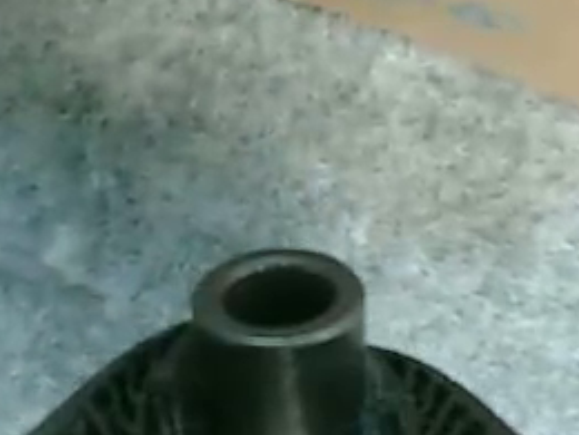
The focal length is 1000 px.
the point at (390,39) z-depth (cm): 16
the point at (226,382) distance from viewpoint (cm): 11
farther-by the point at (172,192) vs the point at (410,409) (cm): 5
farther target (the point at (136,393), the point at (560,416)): point at (560,416)
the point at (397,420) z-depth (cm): 11
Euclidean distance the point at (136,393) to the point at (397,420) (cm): 3
